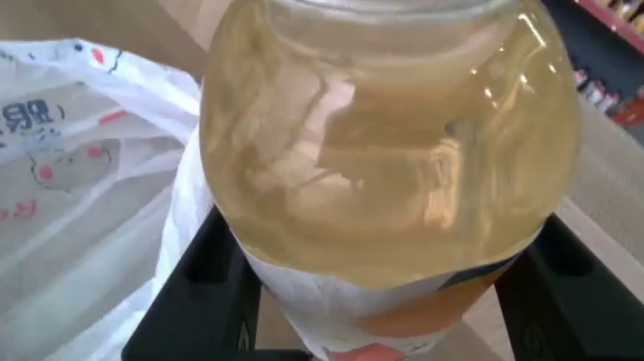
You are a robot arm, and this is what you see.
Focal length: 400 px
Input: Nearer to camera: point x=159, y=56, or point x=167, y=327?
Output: point x=167, y=327
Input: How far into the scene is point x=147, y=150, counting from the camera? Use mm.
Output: approximately 398 millimeters
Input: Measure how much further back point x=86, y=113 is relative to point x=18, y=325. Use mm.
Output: approximately 81 millimeters
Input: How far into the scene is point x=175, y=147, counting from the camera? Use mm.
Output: approximately 408 millimeters
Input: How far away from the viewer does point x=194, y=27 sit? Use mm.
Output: approximately 568 millimeters
